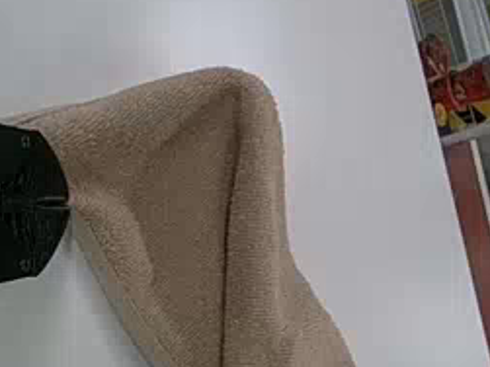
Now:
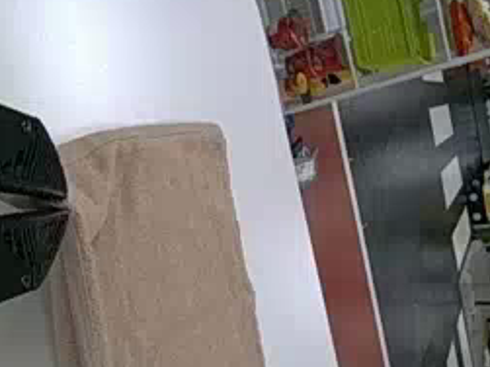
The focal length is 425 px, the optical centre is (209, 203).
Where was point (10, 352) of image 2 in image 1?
[69, 305]
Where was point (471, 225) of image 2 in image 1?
out of view
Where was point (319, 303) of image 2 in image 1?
[481, 349]
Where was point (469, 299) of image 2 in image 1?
out of view
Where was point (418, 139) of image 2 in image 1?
out of view
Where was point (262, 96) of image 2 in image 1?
[406, 78]
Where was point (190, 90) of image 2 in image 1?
[320, 51]
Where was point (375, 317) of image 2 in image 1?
out of view
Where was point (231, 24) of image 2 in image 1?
out of view
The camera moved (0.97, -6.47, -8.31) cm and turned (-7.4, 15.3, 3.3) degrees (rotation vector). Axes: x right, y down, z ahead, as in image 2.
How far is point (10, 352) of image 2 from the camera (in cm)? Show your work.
Match in image 1: (69, 305)
Lens distortion: small
Corrected for the turn = (69, 305) rotated by (7.4, -15.3, -3.3) degrees = (-61, 270)
Disparity in y = 270 − 352 = -82 px
Pixels from centre = 270 − 203 = 67 px
Depth = (focal length × move down − pixels from centre × move ahead) / disparity = (425 × (-6.47) − 67 × (-8.31)) / (-82) = (-2749.75 − (-556.77)) / (-82) = -2192.98 / (-82) = 26.7 cm
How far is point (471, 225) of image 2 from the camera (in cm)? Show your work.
Match in image 1: out of view, so can't triangulate
Depth by eye ≈ 766.6 cm
